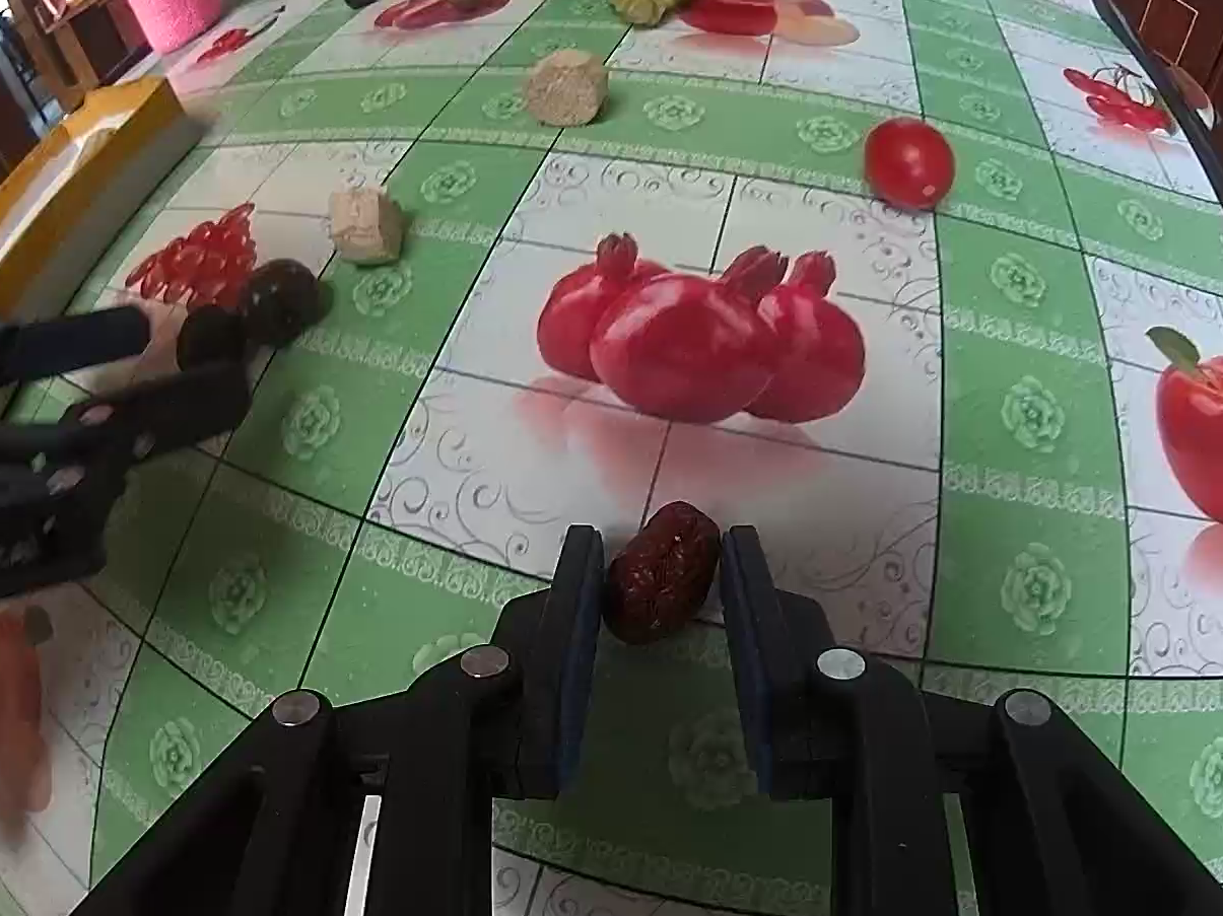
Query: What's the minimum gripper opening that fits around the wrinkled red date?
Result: 1.9 centimetres
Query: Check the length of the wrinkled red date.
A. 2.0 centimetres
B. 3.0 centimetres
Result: B
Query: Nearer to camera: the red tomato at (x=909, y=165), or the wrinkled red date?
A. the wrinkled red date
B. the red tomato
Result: A
